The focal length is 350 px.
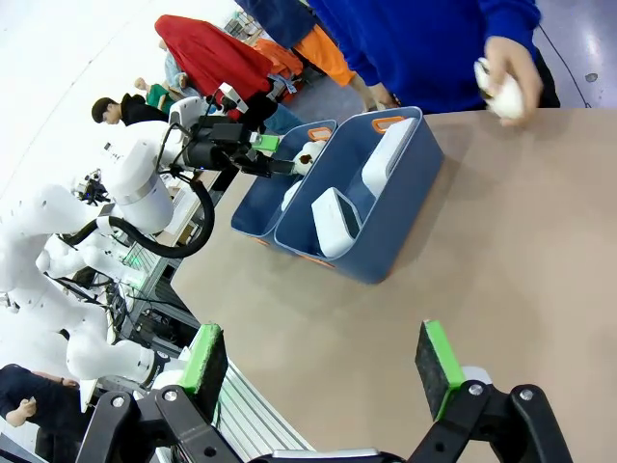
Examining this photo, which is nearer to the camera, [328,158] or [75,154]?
[328,158]

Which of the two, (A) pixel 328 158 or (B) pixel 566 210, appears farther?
(A) pixel 328 158

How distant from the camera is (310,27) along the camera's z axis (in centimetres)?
191.3

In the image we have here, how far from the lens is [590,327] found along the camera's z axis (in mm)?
264

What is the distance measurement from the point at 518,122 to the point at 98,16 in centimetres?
440.1

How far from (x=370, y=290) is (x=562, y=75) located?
1.772 meters

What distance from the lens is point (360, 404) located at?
41.2 cm

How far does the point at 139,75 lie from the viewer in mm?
3401

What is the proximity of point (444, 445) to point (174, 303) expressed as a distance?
219.1 cm

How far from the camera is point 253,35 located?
3526 millimetres

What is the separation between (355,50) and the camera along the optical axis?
68.5cm

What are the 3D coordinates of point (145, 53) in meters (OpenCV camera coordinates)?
(-1.924, -2.156, 3.353)

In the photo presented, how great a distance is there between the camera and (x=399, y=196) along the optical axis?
477mm

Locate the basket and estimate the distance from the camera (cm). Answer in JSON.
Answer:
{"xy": [386, 241], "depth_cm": 47.8}

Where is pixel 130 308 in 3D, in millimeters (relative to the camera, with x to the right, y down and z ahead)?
(-1052, 409, 1834)

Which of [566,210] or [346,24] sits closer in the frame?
[566,210]

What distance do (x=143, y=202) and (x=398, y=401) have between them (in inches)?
19.36

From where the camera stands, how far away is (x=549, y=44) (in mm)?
1491
